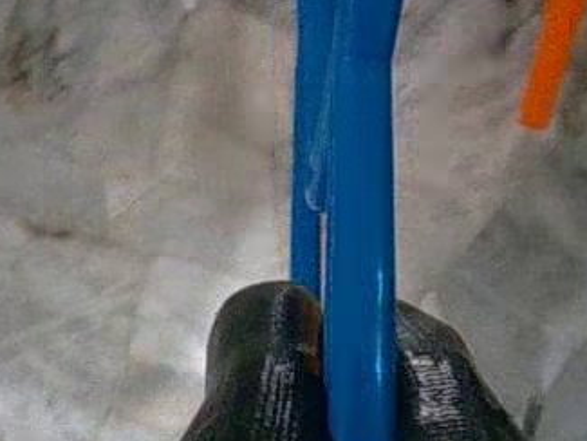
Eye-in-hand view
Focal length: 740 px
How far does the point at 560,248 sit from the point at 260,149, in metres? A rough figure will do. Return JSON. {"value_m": 0.43}
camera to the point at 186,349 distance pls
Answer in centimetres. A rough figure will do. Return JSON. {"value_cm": 89}
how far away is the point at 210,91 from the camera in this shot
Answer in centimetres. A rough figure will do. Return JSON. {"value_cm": 111}
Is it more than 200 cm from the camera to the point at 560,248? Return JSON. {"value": false}
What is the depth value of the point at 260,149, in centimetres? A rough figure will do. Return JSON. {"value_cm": 105}
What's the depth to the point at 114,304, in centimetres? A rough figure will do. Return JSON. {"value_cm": 93}
